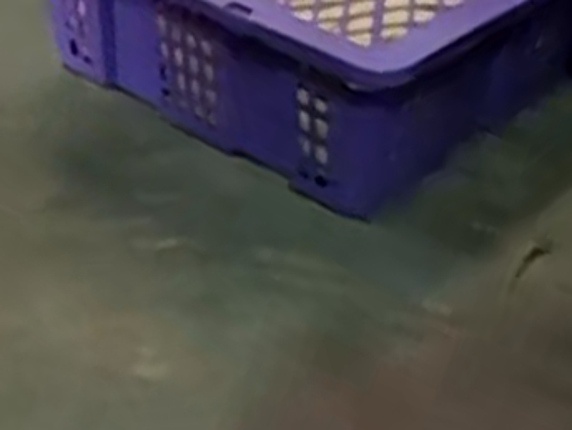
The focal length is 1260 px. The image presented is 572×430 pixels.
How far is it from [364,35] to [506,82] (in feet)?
0.525

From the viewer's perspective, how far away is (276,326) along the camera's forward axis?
0.700 m

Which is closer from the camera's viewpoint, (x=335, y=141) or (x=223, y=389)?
(x=223, y=389)

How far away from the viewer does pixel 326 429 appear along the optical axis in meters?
0.649

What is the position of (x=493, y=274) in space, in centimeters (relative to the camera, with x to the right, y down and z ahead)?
(12.4, 3.6, 75.2)

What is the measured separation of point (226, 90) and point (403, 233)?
14.5 centimetres

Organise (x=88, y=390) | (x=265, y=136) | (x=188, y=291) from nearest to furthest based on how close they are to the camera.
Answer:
(x=88, y=390) → (x=188, y=291) → (x=265, y=136)

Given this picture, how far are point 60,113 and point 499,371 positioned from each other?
350 millimetres

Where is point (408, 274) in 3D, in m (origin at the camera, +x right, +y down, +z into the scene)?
(0.072, 0.035, 0.742)

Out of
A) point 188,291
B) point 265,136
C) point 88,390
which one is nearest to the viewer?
point 88,390

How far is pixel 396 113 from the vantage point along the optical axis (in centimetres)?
75.7

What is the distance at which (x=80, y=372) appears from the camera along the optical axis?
26.44 inches

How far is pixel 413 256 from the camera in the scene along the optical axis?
757mm

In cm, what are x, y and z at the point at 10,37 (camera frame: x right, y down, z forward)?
(-25.8, -16.7, 119.5)

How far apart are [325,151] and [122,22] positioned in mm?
180

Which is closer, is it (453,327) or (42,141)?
(453,327)

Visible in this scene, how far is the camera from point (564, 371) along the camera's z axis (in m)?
0.679

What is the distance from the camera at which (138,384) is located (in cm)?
66.7

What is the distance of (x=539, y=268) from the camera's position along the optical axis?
0.752 meters

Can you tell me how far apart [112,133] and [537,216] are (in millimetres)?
280

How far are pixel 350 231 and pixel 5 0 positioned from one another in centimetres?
57.9

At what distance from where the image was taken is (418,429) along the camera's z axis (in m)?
0.650
